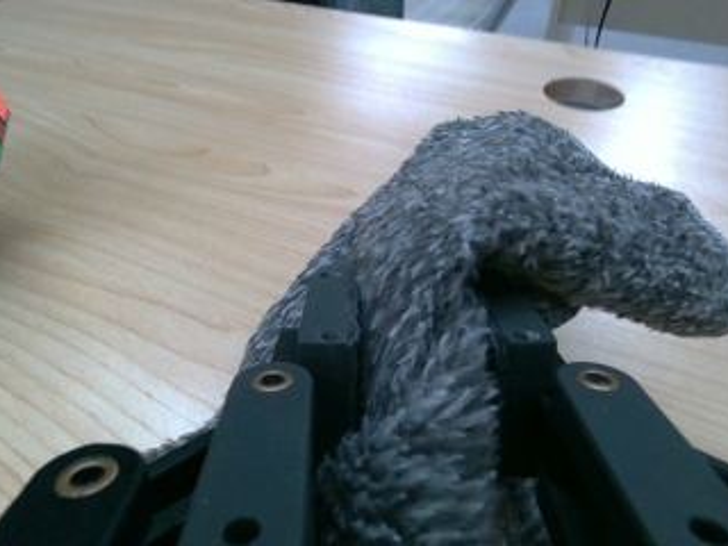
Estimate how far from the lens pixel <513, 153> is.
About 96mm.
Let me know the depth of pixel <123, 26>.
About 422mm.
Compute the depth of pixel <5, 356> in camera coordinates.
About 174mm.
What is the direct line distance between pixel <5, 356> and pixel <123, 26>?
About 355mm.
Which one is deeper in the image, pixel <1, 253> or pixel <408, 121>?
Pixel <408, 121>.
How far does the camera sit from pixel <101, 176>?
About 255mm.
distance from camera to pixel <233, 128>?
About 289mm.
